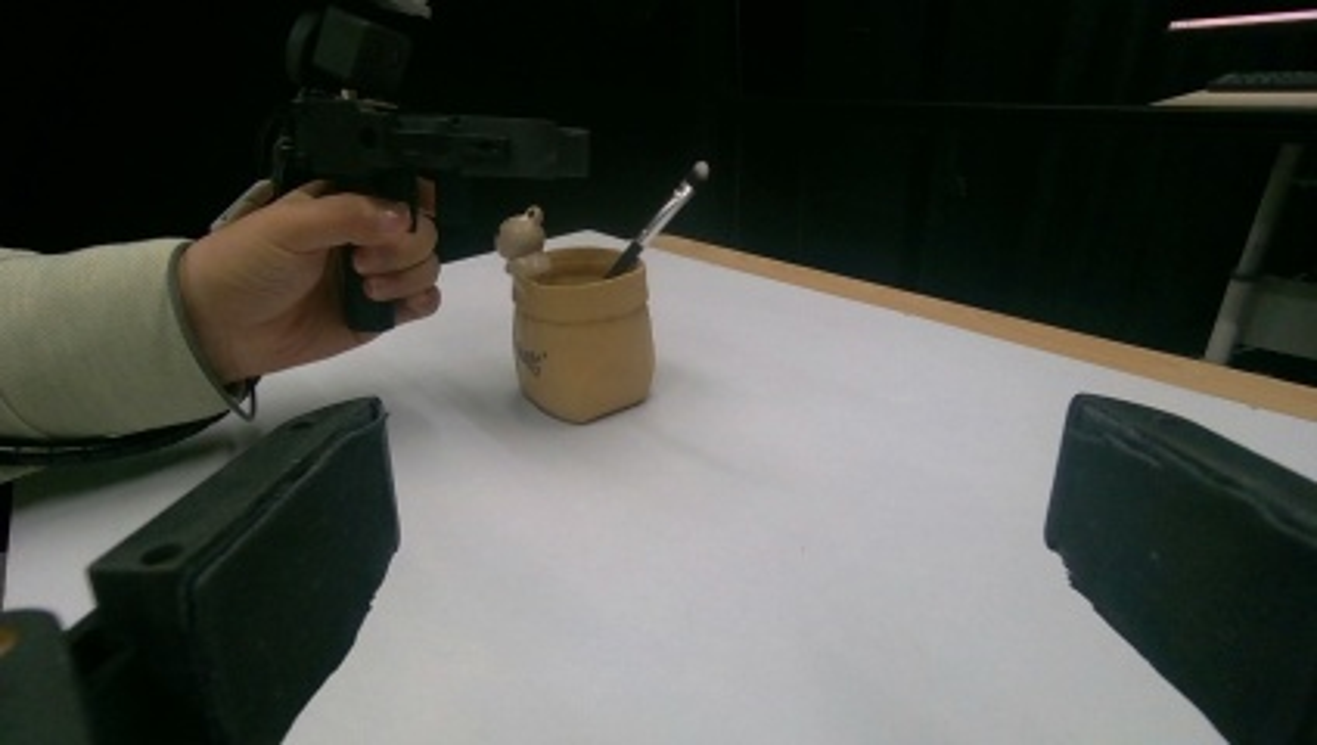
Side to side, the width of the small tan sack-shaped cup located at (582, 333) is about 74 mm.
